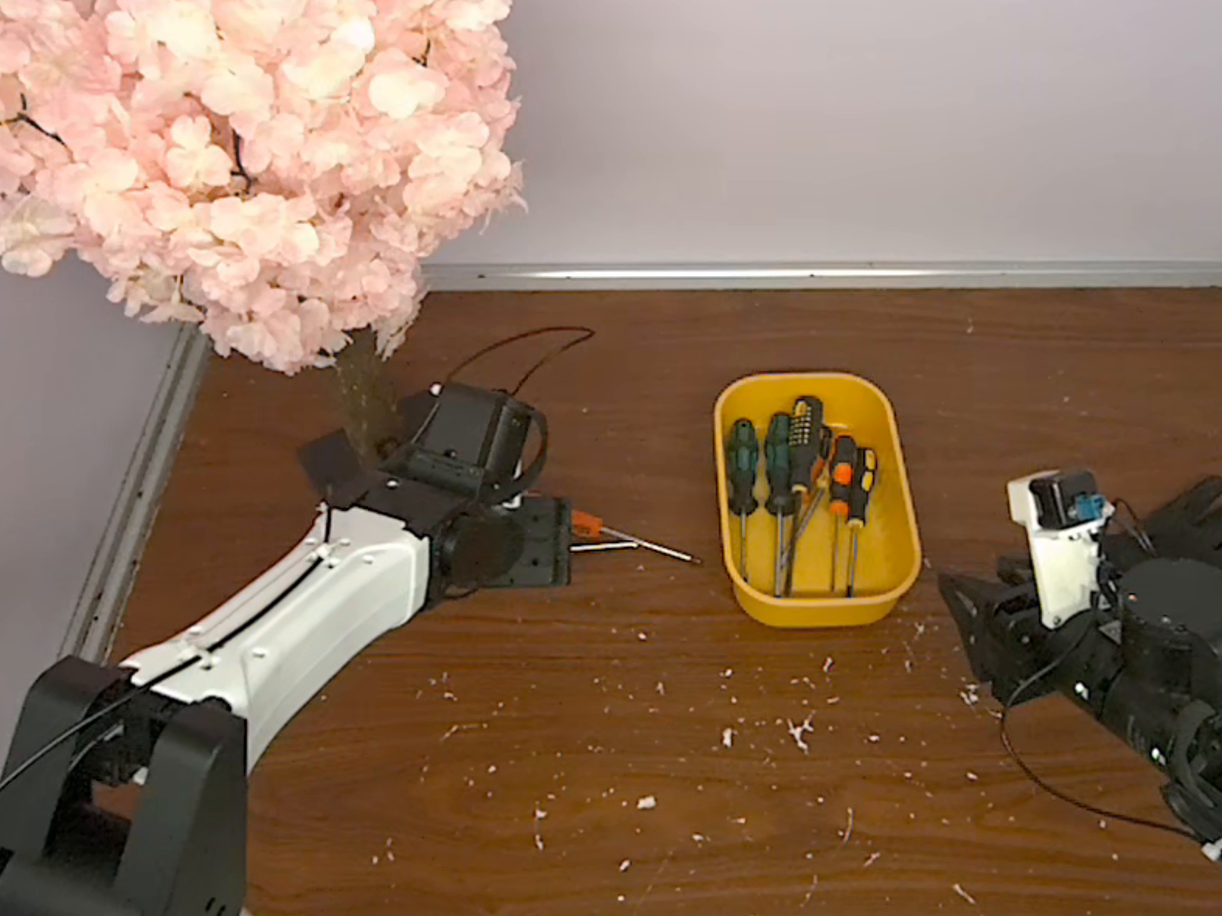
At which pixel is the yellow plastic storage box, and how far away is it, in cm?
(873, 573), 99.5 cm
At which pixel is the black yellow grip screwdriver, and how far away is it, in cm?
(865, 461), 104.1 cm
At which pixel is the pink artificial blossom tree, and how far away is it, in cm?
(239, 75), 59.1 cm
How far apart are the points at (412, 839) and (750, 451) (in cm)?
44.0
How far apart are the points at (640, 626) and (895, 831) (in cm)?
26.1
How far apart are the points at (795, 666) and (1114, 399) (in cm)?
44.7
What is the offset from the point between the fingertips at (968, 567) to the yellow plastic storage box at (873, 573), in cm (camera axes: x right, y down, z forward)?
-2.8, 4.1, 20.9
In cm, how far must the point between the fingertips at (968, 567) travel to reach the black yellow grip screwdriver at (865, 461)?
26.2
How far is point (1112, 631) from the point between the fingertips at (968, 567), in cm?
12.9
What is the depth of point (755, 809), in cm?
87.0
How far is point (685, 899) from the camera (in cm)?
82.9
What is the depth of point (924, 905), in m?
0.82
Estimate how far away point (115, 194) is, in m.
0.61
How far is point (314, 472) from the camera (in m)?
1.08
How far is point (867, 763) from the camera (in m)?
0.89
